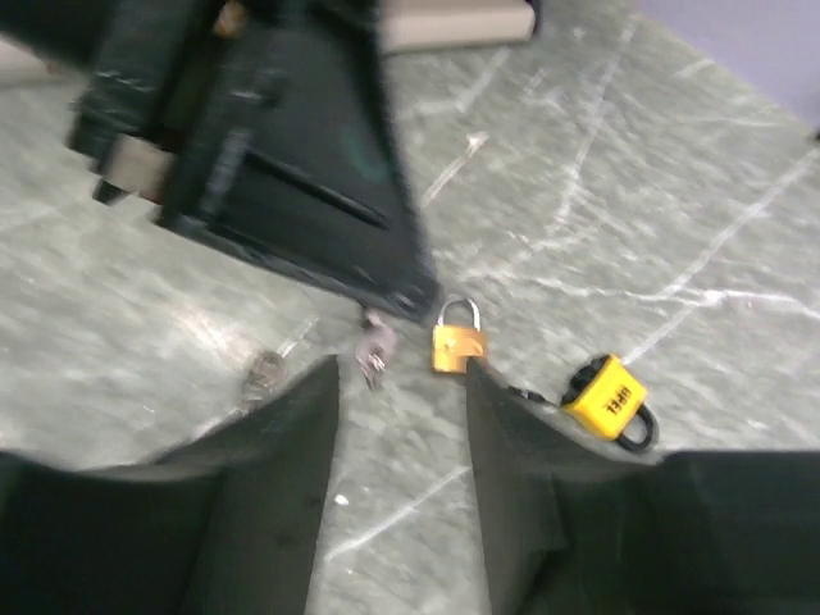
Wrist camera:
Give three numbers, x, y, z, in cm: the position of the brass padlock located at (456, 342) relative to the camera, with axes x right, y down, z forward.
(2.5, 2.5, 33.5)
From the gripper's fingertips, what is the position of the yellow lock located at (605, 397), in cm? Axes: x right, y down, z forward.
(12.5, 4.1, 17.4)
